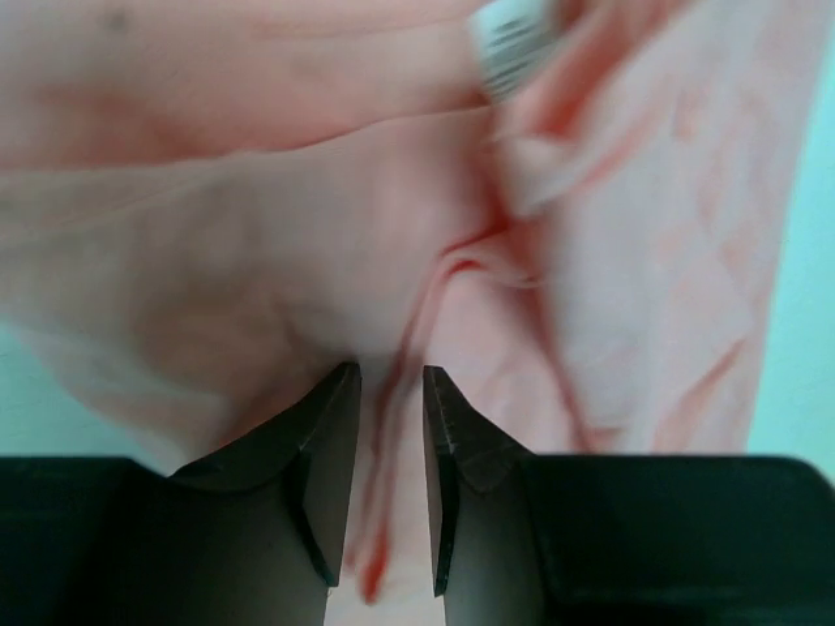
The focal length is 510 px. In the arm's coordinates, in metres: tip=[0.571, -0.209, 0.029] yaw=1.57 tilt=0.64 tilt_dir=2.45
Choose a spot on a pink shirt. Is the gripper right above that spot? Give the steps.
Pink shirt: at (328, 222)
Where the gripper would land: (387, 373)
Error right in the picture ≈ -0.014 m
Error up in the picture ≈ 0.046 m
Picture right, in the arm's axes = (cos(yaw), sin(yaw)) = (cos(1.57), sin(1.57)) = (0.001, 1.000)
Picture up, in the arm's axes = (-sin(yaw), cos(yaw)) = (-1.000, 0.001)
Move = error right * picture right + error up * picture up = -0.014 * (0.001, 1.000) + 0.046 * (-1.000, 0.001) = (-0.046, -0.014) m
Goal = tip + move = (0.571, -0.209) + (-0.046, -0.014) = (0.525, -0.223) m
Distance to move = sqrt((-0.046)^2 + (-0.014)^2) = 0.048 m
Lined up (within 0.02 m)? 0.048 >= 0.02, so no
